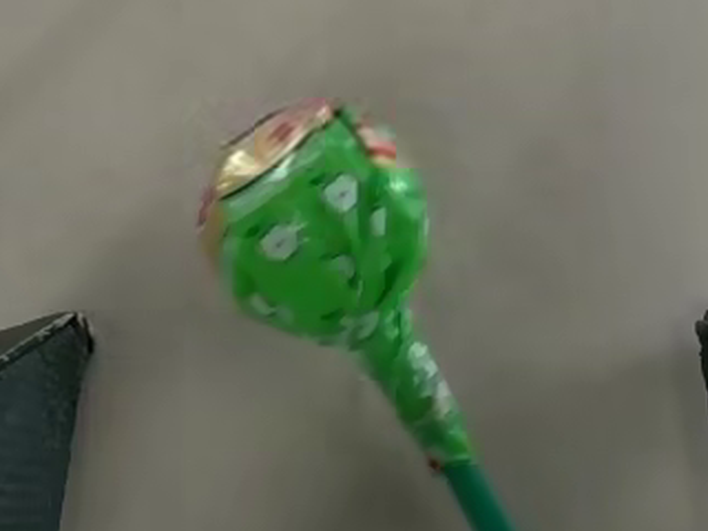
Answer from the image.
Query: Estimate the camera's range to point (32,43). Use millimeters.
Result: 117 millimeters
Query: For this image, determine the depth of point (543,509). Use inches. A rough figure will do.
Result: 4 inches
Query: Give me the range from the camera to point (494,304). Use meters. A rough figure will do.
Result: 0.11 meters
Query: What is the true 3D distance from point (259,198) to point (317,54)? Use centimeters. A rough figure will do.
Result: 4 centimeters
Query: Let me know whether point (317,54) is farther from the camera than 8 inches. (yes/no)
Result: no
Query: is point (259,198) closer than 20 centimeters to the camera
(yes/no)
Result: yes
